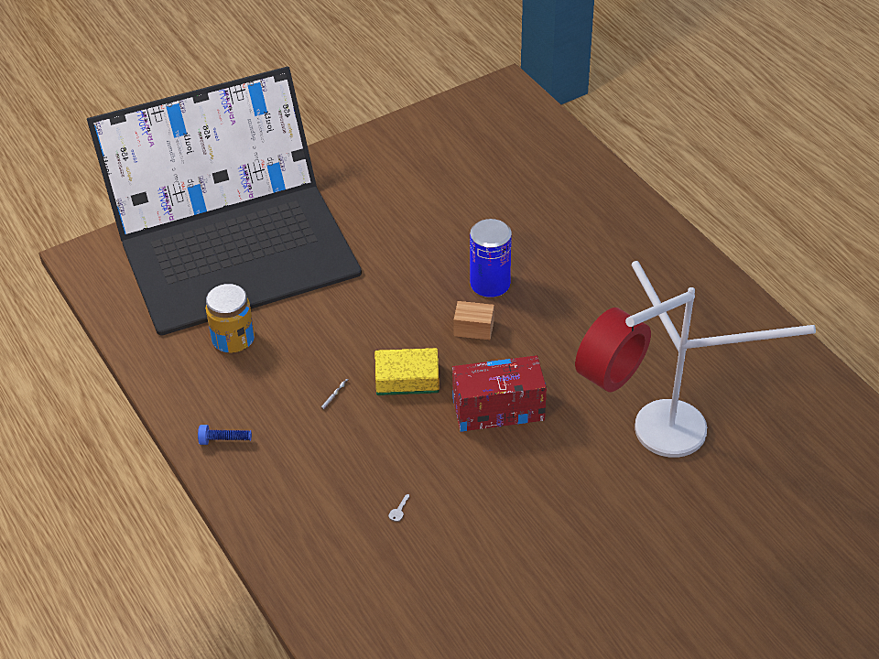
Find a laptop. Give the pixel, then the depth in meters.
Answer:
[219,198], 2.574 meters

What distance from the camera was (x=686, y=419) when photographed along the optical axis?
2.243 meters

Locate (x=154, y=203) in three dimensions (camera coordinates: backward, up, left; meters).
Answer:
(-2.539, 0.215, 0.488)

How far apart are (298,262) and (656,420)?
0.668 metres

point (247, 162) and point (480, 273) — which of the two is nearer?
point (480, 273)

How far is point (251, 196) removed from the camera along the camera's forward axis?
259.3 cm

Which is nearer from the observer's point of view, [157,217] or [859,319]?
[157,217]

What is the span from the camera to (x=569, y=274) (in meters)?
2.482

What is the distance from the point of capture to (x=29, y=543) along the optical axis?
10.421ft

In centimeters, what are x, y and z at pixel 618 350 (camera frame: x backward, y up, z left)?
(-194.2, -2.7, -23.4)

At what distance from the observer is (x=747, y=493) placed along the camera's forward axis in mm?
2163

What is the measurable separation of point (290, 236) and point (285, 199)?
99mm

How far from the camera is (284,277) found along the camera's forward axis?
2471 mm

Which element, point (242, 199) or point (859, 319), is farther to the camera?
point (859, 319)

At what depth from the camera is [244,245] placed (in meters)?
2.524

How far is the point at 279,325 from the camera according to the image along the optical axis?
2412 millimetres

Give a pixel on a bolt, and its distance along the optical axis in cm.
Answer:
(221, 435), 223.0 cm

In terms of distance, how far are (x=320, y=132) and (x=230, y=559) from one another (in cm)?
217.4

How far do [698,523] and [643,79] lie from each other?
92.51 inches
